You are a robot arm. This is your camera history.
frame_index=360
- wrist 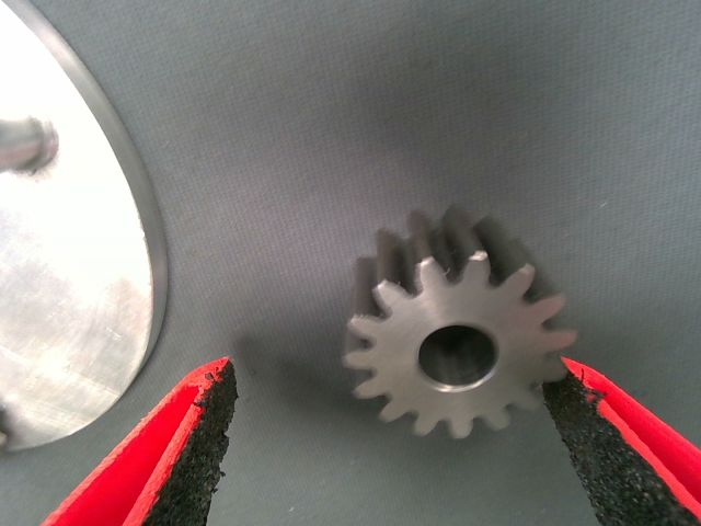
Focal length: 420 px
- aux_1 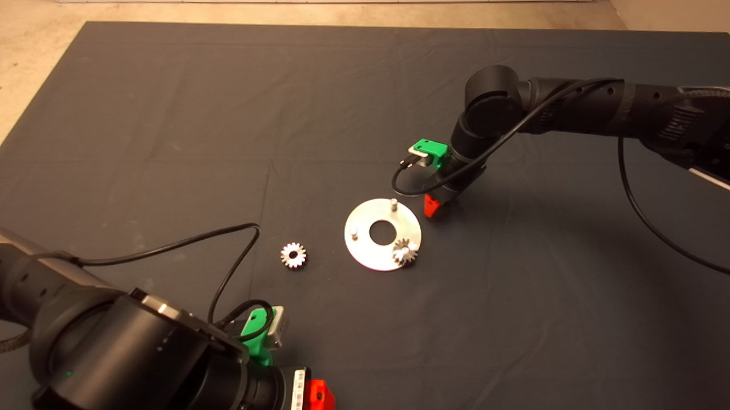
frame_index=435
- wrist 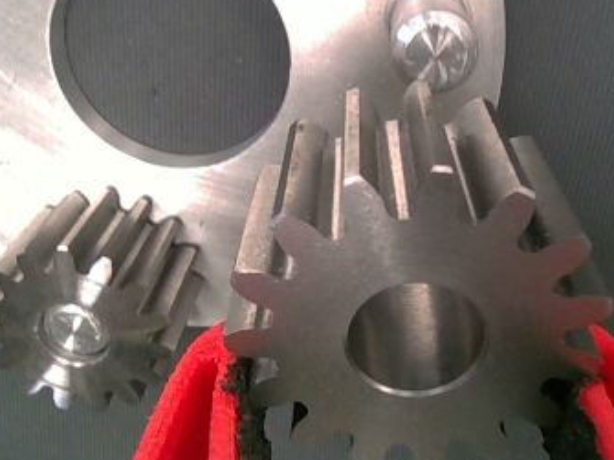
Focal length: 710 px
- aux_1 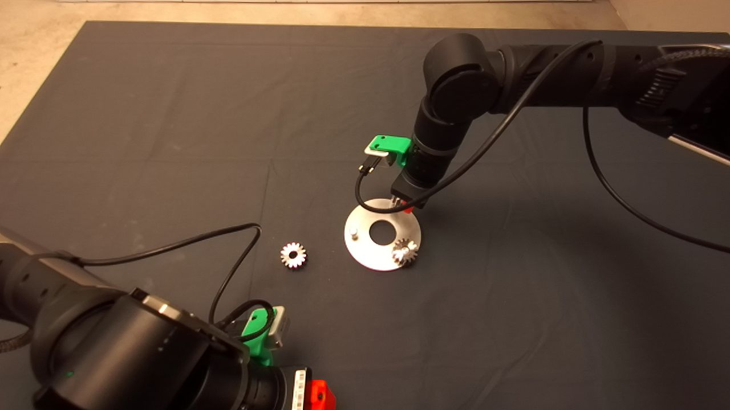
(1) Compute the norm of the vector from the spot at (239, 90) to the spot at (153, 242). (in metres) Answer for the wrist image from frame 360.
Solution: 0.037 metres
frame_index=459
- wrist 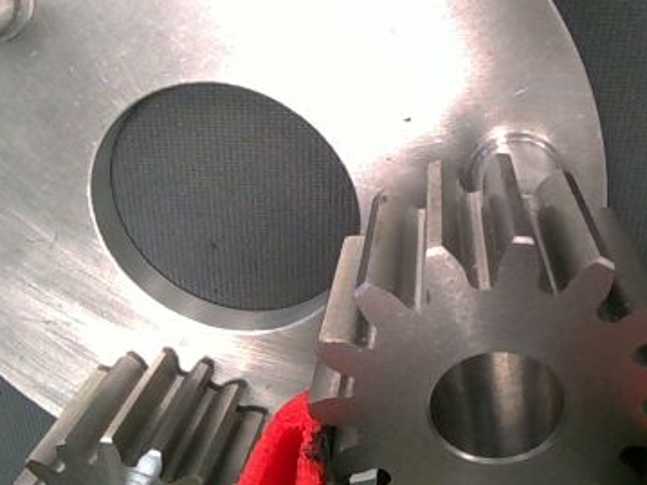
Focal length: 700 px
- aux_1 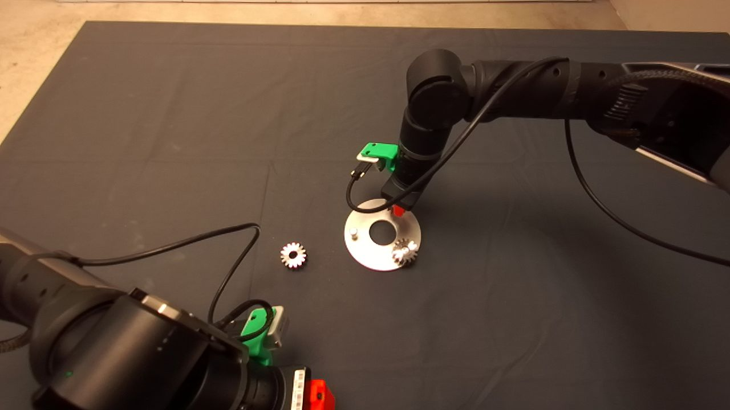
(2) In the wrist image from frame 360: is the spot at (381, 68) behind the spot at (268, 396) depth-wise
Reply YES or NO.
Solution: NO
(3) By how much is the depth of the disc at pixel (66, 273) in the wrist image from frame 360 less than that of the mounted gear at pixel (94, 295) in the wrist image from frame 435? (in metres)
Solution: 0.050 metres
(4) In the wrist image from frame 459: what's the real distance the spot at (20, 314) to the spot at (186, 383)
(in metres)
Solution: 0.038 metres
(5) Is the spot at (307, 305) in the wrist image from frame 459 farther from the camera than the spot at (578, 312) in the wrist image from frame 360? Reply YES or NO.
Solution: YES
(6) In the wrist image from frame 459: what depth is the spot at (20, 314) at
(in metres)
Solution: 0.153 metres
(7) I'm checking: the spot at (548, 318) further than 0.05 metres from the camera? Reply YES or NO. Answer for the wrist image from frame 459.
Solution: YES
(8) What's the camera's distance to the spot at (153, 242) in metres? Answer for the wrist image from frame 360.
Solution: 0.091 metres
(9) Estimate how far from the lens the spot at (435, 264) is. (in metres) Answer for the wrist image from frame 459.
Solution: 0.070 metres
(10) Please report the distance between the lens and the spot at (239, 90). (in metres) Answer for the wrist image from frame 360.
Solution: 0.081 metres
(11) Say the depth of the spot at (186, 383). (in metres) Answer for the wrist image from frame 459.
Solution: 0.145 metres
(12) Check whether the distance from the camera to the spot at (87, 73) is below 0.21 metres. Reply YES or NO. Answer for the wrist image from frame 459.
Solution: YES
